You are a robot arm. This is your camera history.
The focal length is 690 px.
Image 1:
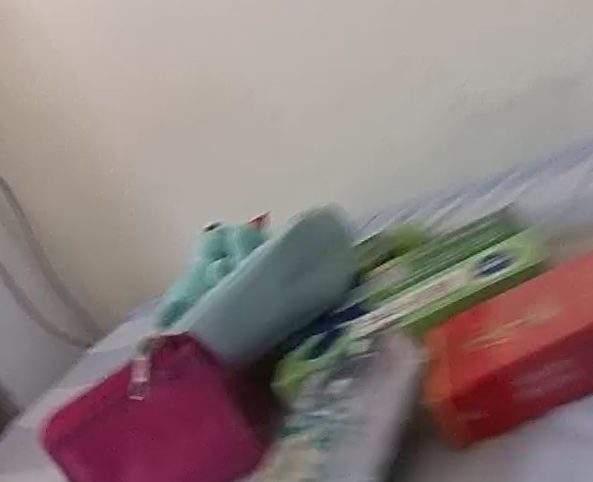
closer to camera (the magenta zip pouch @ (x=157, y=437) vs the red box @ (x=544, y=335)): the red box
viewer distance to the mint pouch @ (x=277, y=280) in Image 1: 0.340 m
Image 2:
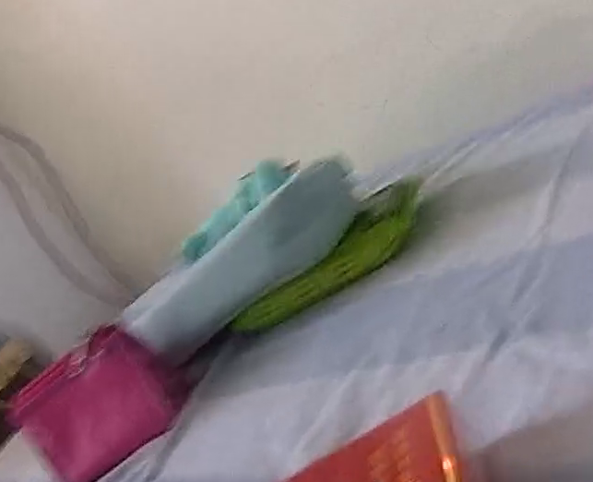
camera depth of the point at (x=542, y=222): 0.288 m
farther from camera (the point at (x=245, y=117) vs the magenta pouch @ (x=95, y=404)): the point at (x=245, y=117)
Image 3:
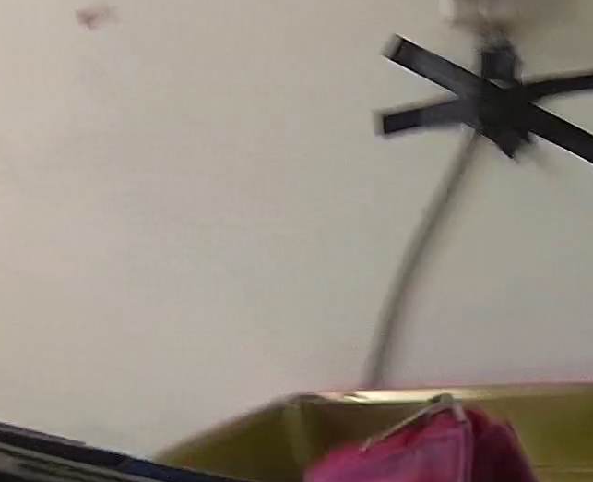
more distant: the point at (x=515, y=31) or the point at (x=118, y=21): the point at (x=118, y=21)
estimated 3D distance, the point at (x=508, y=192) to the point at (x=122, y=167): 0.299 m
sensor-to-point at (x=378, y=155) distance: 0.478 m
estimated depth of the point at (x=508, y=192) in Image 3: 0.454 m
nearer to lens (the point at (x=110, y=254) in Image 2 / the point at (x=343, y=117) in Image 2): the point at (x=343, y=117) in Image 2
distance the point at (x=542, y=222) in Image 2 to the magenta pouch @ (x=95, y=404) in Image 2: 0.260 m
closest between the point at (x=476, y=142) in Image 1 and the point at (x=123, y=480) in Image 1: the point at (x=123, y=480) in Image 1
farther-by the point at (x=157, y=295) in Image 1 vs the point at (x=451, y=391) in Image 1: 0.607 m
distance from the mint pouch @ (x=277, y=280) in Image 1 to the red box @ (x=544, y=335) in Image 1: 0.152 m
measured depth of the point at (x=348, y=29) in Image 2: 0.537 m
